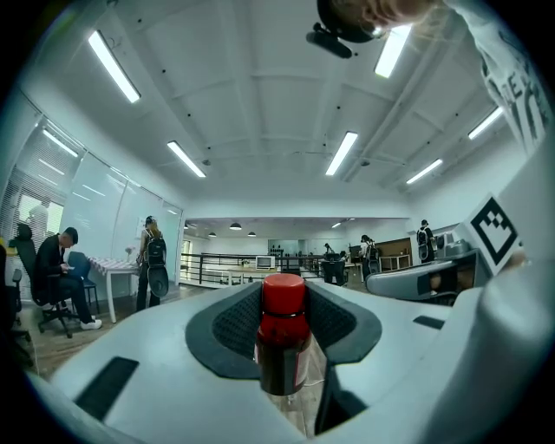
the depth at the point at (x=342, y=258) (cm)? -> approx. 274.8 centimeters
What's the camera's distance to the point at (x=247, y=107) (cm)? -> approx. 206.6 centimeters
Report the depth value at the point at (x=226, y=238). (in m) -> approx. 5.056 meters
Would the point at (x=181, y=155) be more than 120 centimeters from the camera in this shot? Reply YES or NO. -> YES
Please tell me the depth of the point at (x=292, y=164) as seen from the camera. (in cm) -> approx. 379.8 centimeters
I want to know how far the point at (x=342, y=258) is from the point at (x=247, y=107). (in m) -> approx. 3.771 meters
